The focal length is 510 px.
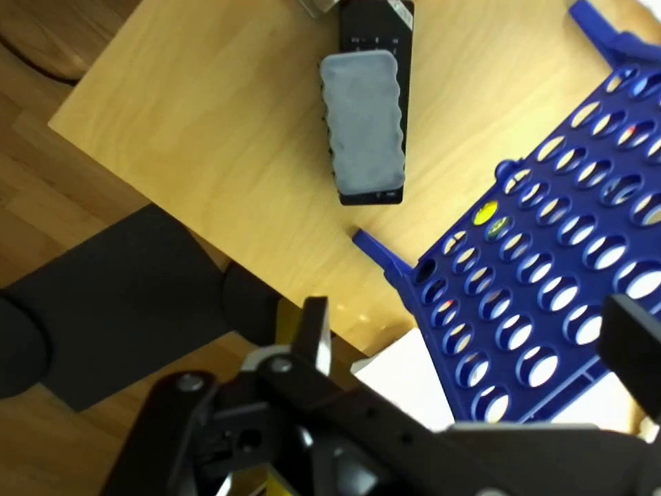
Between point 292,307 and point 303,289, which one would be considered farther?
point 292,307

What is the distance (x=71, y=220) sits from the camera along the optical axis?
4.085 feet

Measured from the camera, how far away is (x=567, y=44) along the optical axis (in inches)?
15.96

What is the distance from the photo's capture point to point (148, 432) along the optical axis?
96 mm

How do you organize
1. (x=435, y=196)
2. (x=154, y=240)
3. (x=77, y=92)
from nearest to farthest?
1. (x=77, y=92)
2. (x=435, y=196)
3. (x=154, y=240)

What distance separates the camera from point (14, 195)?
1209 mm

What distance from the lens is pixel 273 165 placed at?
17.23 inches

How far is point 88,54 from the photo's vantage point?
108.6cm

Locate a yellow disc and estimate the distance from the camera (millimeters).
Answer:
(485, 212), 393 millimeters

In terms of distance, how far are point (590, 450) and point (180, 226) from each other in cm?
125.3

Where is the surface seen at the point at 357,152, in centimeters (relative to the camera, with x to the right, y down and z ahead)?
(2.1, -7.4, 38.9)

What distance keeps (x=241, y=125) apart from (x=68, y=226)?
3.259 feet

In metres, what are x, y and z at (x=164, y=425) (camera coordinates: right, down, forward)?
(-0.031, 0.033, 0.097)

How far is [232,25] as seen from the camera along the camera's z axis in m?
0.39

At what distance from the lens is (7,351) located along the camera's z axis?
1346 mm

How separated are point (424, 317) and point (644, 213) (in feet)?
0.54

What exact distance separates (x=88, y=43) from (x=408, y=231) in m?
0.92

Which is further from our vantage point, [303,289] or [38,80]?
[38,80]
